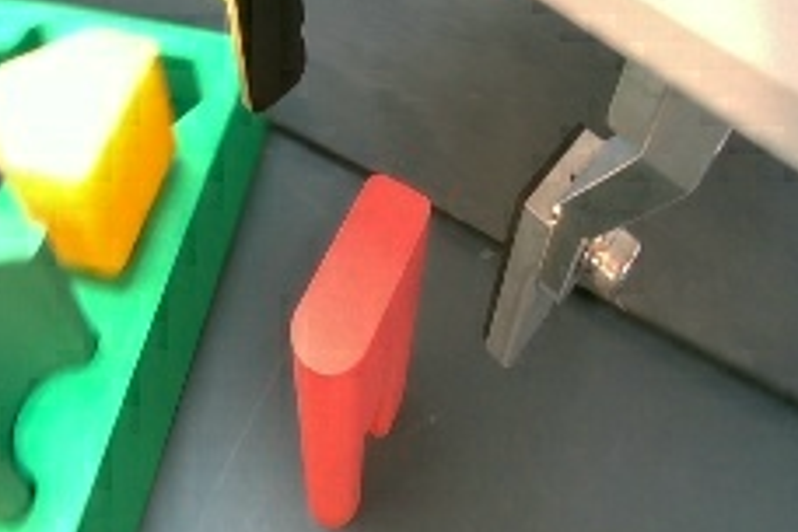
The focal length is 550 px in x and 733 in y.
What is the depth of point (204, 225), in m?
0.265
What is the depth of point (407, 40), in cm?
30.5
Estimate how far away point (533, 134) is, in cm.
28.7
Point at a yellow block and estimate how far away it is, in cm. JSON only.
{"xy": [78, 124], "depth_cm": 19.9}
